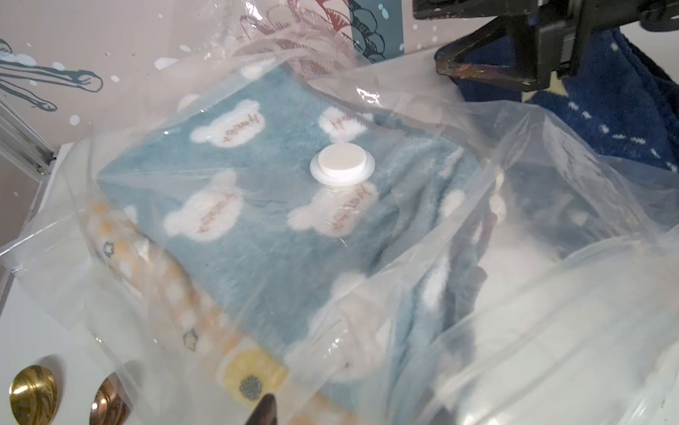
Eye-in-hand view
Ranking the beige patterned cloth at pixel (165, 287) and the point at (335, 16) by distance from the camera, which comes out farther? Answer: point at (335, 16)
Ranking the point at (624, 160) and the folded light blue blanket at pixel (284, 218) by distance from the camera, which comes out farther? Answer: point at (624, 160)
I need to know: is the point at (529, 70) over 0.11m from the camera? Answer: Yes
